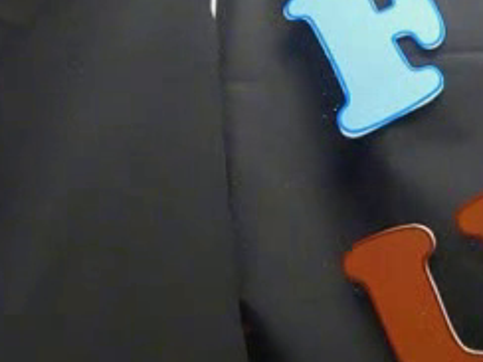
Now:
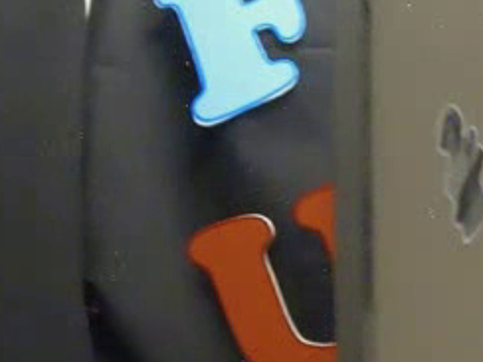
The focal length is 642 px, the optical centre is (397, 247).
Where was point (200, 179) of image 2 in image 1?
[351, 191]
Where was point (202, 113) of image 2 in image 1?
[348, 125]
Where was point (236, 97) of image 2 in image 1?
[381, 107]
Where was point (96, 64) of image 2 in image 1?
[230, 79]
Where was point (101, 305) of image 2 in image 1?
[256, 324]
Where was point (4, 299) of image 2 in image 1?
[158, 322]
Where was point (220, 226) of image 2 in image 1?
[377, 238]
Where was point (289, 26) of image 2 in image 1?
[429, 32]
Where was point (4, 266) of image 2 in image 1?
[157, 287]
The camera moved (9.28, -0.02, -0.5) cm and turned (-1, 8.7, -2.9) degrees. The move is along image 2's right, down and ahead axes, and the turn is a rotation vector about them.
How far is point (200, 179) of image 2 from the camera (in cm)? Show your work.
In image 1: (351, 191)
Lens distortion: too large to triangulate
Estimated depth ≈ 93.7 cm
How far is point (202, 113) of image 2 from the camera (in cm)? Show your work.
In image 1: (348, 125)
Lens distortion: too large to triangulate
Estimated depth ≈ 93.6 cm
